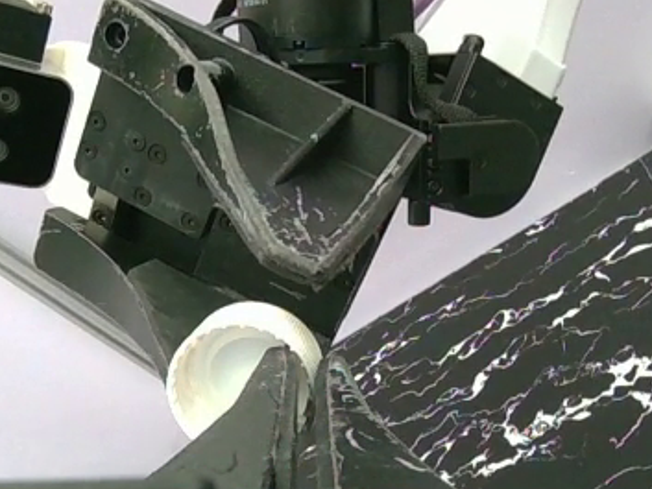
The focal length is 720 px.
[INFO] closer to viewer the spot at pixel (176, 397) vs the spot at pixel (0, 59): The spot at pixel (176, 397)
[INFO] closer to camera (the spot at pixel (641, 347) vs the spot at pixel (194, 187)): The spot at pixel (194, 187)
[INFO] the spot at pixel (169, 185) or the spot at pixel (556, 441) in front: The spot at pixel (169, 185)
[INFO] sensor-to-spot at pixel (30, 80) distance: 24.2 centimeters
[INFO] the spot at pixel (556, 441) → the spot at pixel (169, 185) length: 50.0 centimeters
